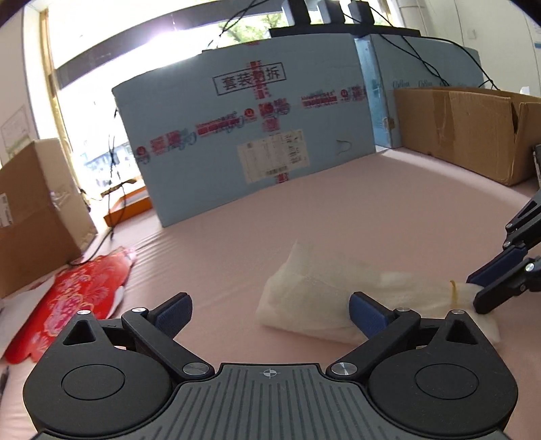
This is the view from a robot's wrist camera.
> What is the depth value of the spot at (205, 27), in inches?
97
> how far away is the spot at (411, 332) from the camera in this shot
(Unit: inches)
3
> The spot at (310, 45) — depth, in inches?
15
